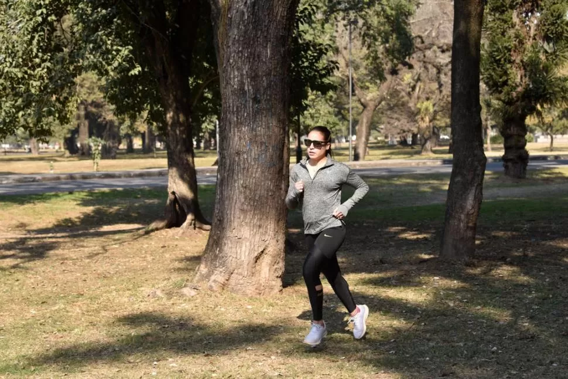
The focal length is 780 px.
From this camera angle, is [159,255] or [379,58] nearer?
[159,255]

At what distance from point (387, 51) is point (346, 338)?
3167 centimetres

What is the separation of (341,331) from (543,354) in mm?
1828

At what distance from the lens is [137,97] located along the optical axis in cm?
1722

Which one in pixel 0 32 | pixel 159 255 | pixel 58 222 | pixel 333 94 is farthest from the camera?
pixel 333 94

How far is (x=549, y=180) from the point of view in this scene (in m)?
28.0

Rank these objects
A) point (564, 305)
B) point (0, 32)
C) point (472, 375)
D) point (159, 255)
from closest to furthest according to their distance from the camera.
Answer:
point (472, 375), point (564, 305), point (159, 255), point (0, 32)

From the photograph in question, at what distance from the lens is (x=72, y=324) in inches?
303

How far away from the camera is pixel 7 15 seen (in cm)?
1484

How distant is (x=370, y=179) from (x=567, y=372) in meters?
23.5

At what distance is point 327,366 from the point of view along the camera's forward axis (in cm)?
615

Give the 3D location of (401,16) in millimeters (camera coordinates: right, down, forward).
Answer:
(5655, -8294, 37594)

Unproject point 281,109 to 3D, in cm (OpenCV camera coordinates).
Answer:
(-3, -90, 888)

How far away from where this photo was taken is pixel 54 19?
49.1ft

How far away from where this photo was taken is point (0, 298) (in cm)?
902

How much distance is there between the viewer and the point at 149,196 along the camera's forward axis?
2347cm

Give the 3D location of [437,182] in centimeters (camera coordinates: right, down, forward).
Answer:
(553, -24, 2831)

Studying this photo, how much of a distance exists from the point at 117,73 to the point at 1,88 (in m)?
2.29

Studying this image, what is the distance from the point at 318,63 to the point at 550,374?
11.6 meters

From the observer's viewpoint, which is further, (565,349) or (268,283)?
(268,283)

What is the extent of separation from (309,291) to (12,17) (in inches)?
419

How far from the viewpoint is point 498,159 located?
45594mm
